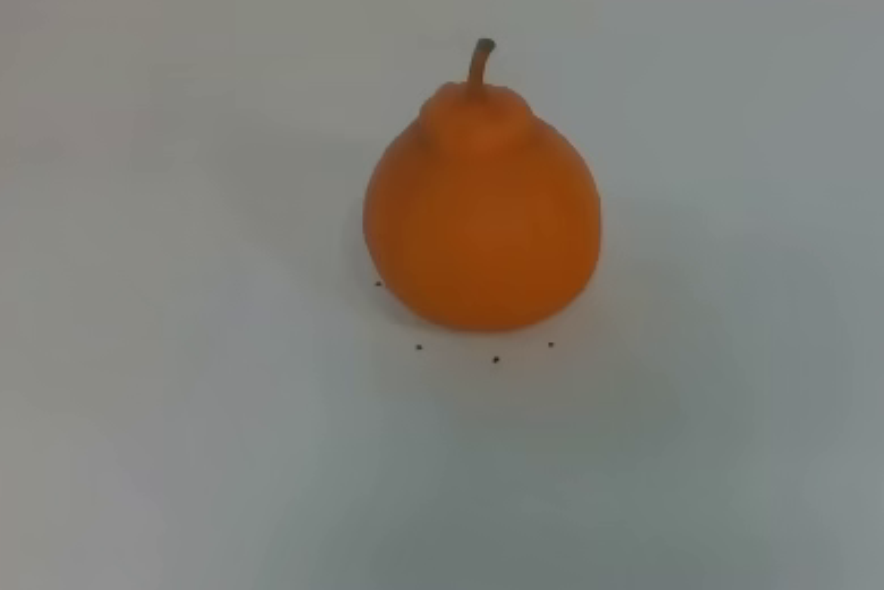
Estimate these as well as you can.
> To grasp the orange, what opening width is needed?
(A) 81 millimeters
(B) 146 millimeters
A
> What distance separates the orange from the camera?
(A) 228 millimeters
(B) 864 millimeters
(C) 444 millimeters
C
